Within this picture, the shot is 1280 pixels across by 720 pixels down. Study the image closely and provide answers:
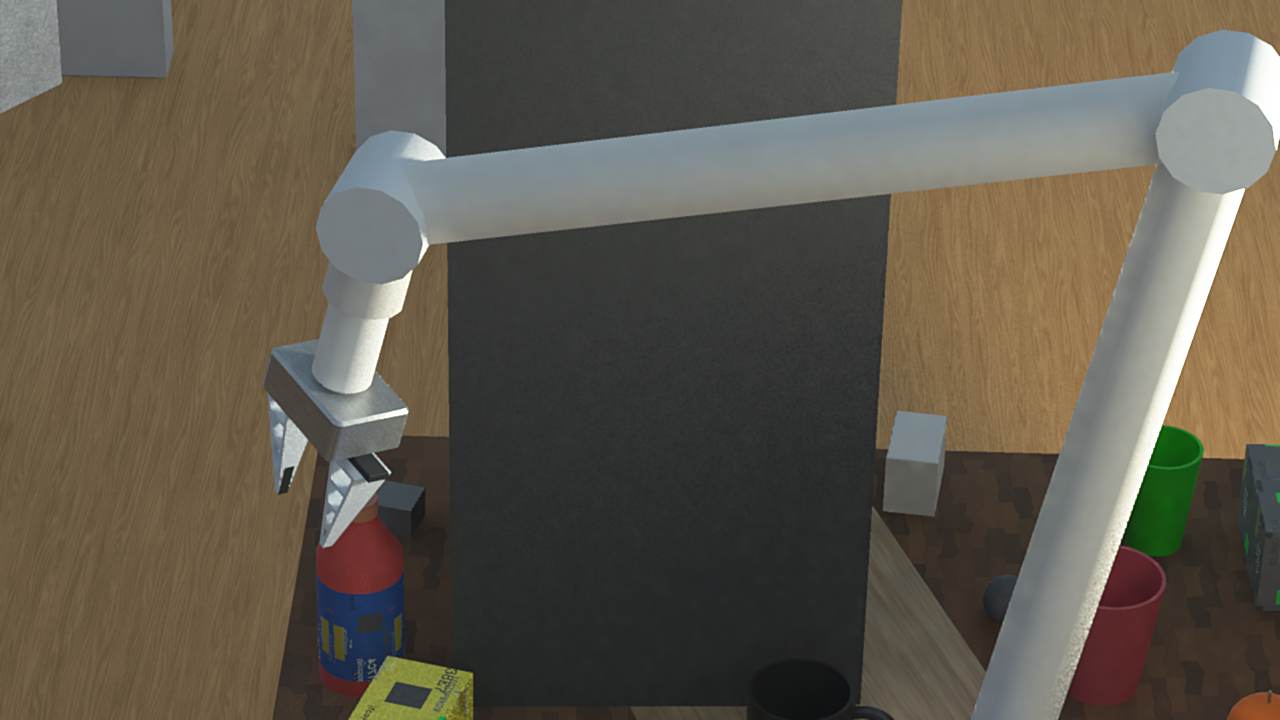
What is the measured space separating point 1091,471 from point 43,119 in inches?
112.67

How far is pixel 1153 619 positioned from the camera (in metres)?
2.98

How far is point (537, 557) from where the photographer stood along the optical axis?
2.92m

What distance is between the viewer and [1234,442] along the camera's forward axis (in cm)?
446.4

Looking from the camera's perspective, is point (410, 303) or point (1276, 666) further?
point (410, 303)

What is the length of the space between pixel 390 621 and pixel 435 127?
2043 millimetres

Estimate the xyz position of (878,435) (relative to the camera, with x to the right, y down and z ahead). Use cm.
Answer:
(27.4, 8.7, 446.4)

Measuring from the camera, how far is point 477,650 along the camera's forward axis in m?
2.97

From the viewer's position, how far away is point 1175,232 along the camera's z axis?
2.33 m

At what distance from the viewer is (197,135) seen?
503.4 centimetres

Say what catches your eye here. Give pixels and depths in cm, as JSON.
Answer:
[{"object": "bottle", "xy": [359, 603], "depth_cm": 295.7}, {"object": "cup", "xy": [1165, 493], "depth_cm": 314.3}]

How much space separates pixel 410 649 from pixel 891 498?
0.44 meters

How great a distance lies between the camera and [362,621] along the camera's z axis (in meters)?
2.97

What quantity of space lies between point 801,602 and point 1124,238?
1.99 m

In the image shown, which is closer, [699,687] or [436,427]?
[699,687]

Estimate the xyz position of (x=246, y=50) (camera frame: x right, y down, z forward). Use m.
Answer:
(-0.530, -0.417, 5.236)

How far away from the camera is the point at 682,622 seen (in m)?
2.96
